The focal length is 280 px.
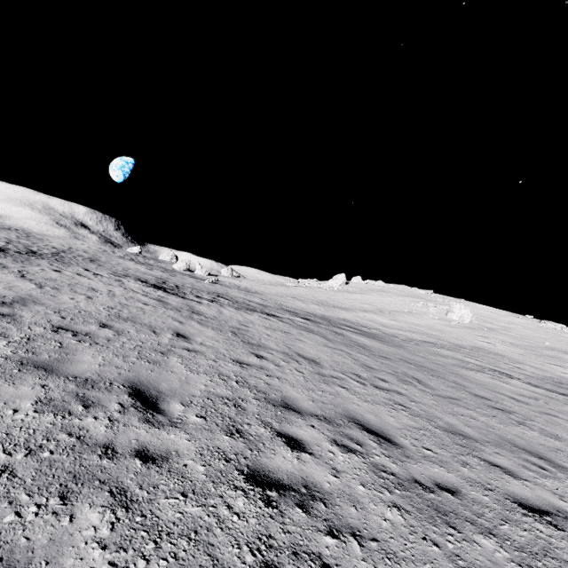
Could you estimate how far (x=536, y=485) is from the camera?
16.1 feet

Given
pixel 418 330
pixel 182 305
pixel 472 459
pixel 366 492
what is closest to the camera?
pixel 366 492

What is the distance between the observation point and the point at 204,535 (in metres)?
2.45

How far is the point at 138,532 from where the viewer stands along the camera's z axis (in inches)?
91.5

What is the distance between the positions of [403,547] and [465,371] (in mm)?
14098

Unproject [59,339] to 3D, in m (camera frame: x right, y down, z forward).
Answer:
(-4.55, 1.12, 5.75)

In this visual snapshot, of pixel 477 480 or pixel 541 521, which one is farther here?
pixel 477 480

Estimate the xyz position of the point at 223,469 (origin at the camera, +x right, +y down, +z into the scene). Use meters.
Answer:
(-0.71, 2.16, 3.31)

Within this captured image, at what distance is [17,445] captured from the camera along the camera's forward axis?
285 cm

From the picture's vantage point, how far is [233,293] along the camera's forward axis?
29.0 metres

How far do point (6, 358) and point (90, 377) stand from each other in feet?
4.24

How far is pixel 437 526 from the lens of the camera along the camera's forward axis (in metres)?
3.30

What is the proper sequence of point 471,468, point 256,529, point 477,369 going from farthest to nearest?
point 477,369
point 471,468
point 256,529

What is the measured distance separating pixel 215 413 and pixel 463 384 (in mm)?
10893

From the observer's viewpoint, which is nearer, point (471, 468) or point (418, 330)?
point (471, 468)

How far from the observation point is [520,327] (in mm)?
37875

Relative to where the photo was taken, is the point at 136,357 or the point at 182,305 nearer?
the point at 136,357

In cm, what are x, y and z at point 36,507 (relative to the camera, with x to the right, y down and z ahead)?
(-200, 181, 230)

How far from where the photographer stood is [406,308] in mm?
41156

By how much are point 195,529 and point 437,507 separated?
3.07 metres

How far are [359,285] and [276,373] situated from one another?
2105 inches

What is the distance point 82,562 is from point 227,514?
3.81 feet

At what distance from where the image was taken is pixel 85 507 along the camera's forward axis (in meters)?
2.41
